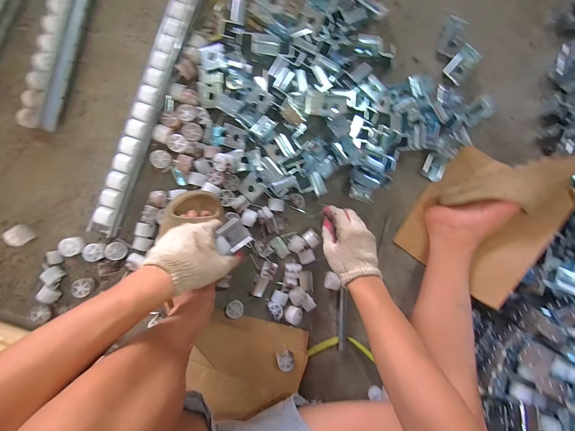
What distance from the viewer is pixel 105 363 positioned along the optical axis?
0.854ft

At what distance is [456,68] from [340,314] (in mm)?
629

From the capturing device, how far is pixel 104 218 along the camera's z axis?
498 millimetres

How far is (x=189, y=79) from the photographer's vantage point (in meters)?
0.544

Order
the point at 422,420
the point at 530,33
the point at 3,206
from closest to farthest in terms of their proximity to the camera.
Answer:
the point at 422,420
the point at 3,206
the point at 530,33

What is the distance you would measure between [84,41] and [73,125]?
0.167 metres

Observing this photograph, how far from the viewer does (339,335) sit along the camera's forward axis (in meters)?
0.579

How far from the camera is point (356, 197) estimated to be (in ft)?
1.850

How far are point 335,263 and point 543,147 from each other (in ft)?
2.138

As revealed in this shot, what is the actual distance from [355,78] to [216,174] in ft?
1.201

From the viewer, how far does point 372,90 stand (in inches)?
23.24

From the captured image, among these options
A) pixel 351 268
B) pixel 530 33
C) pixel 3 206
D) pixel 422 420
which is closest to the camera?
pixel 422 420

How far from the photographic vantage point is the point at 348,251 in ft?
1.414

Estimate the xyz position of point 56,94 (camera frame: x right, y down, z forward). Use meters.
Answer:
(-0.440, -0.231, 0.501)

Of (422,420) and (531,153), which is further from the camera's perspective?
(531,153)

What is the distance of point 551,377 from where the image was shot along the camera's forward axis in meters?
0.437

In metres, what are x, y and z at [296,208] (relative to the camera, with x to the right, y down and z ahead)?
(0.020, -0.016, 0.576)

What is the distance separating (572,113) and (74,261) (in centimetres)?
117.7

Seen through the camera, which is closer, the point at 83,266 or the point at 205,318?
the point at 205,318

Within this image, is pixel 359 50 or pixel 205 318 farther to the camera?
pixel 359 50

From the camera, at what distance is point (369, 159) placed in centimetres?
56.1

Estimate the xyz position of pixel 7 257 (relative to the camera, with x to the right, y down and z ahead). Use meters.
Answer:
(-0.545, 0.081, 0.509)

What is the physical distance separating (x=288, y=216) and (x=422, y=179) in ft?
1.102
